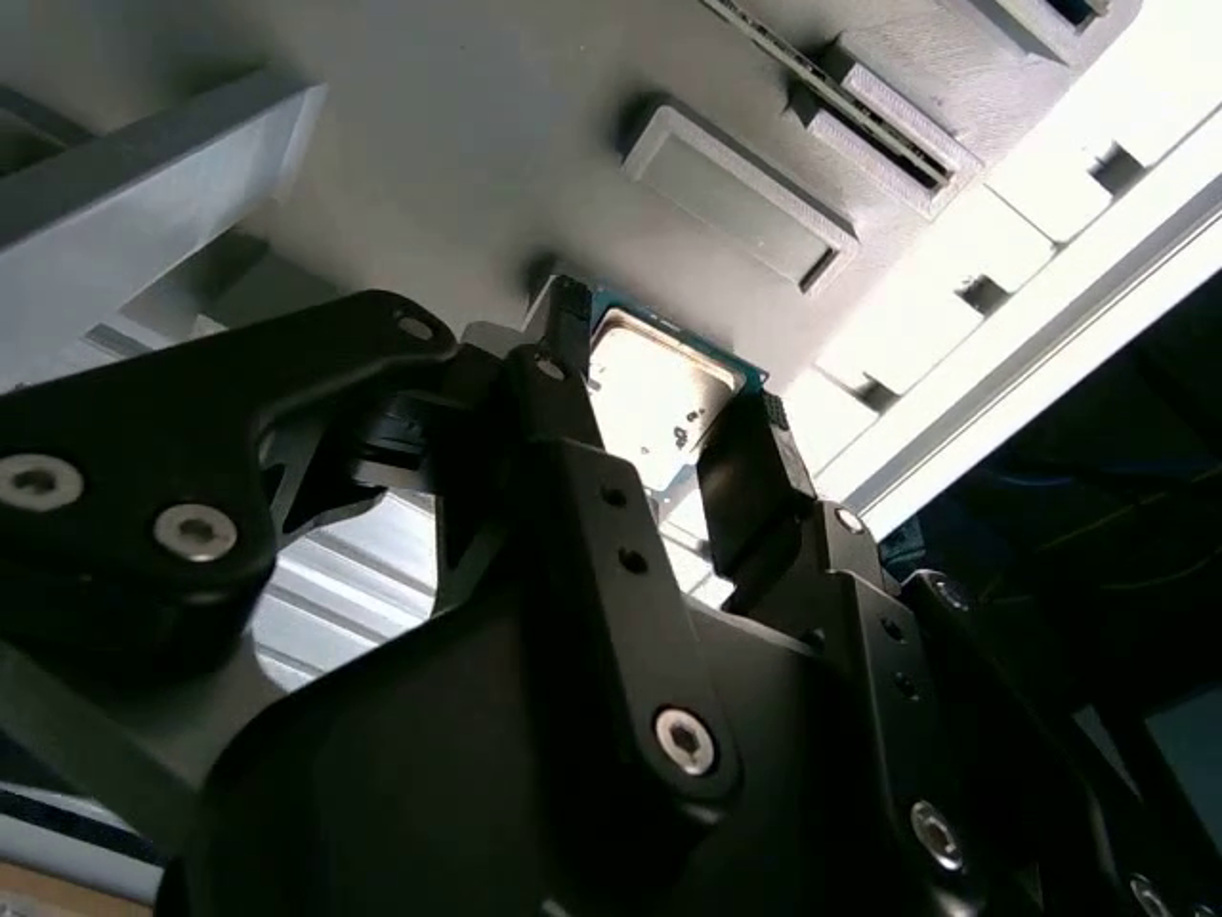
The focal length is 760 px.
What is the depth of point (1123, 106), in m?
0.172
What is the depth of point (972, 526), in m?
1.278
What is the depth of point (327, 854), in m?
0.052
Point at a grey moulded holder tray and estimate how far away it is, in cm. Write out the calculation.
Position in the image: (718, 182)
Opposite edges: (641, 132), (842, 267)
Apparent size = √((842 - 641)² + (267 - 132)²) = 242 px
Physical size ≈ 5.7 cm
Depth = focal length · physical size / apparent size = 760 · 5.7 / 242 = 17.9 cm
